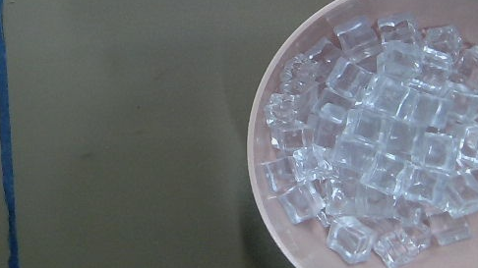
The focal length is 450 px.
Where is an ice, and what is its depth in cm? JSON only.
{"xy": [351, 238], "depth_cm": 31.3}
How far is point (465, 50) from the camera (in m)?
0.307
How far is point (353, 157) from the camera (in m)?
0.307
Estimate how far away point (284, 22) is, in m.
0.367
